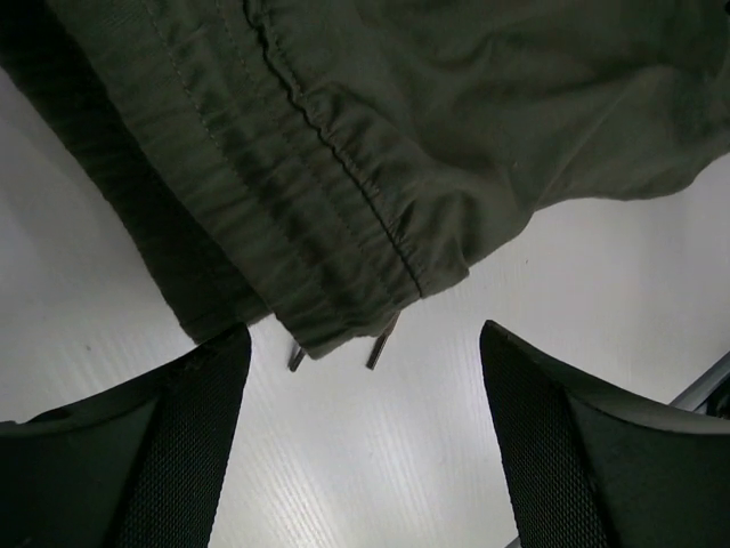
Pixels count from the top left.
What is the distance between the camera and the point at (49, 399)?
155 mm.

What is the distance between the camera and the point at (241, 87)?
131 mm.

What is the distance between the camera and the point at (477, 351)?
260 mm.

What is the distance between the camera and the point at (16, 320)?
145 mm.

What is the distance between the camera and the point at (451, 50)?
184 mm.

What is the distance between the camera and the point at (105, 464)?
65 mm.

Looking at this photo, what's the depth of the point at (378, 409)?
233 mm.

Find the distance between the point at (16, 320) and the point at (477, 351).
221 mm.

